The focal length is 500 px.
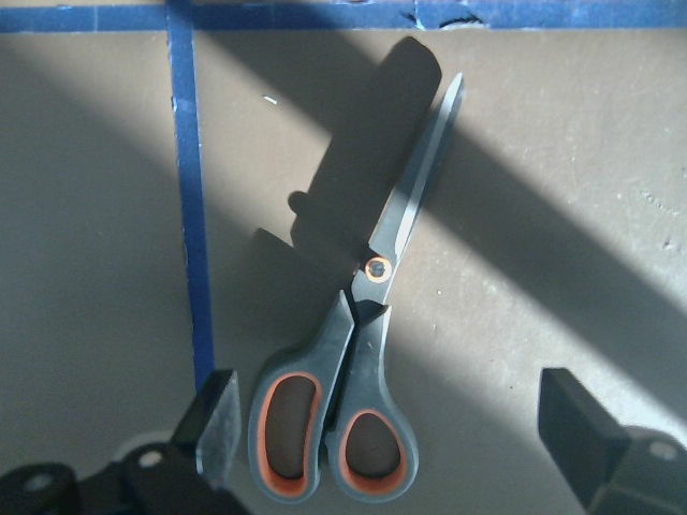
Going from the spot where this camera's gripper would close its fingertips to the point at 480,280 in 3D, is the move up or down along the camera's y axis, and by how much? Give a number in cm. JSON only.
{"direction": "up", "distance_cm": 2.9}

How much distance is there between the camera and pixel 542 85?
18.6 cm

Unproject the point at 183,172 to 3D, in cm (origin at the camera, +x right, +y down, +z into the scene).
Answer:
(-7.0, -3.5, 20.7)

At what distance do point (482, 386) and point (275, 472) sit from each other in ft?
0.332

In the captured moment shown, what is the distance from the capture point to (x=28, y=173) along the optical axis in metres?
0.214

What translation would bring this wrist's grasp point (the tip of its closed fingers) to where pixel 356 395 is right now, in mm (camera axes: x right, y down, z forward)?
(-10, 19, 50)

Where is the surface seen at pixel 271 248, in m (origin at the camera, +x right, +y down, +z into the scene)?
(-0.034, -0.003, 0.211)

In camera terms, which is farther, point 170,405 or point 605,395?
point 170,405

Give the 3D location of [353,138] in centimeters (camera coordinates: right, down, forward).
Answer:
(0.0, -4.6, 19.7)

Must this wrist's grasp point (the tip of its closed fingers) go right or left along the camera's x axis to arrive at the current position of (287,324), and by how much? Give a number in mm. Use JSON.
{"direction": "left", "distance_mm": 40}

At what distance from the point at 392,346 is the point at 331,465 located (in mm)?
59

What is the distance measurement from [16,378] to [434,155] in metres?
0.219

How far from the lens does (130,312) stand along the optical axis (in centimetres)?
22.4

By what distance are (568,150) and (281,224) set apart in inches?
4.56

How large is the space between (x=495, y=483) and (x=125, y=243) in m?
0.195

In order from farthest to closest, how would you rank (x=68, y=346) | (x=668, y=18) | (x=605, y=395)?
(x=68, y=346)
(x=605, y=395)
(x=668, y=18)

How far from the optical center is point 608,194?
0.193 metres

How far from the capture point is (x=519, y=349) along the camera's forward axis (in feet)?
0.689

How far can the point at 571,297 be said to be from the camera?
0.666ft

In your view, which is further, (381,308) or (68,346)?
(68,346)

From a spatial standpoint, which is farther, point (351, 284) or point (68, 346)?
point (68, 346)

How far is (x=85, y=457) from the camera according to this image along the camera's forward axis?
9.62 inches

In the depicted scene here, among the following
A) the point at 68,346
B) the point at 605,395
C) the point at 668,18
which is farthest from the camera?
the point at 68,346

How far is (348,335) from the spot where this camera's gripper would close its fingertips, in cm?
4.7

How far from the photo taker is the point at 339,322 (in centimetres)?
20.4

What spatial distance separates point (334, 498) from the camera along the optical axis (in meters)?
0.233

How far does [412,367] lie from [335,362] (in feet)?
0.114
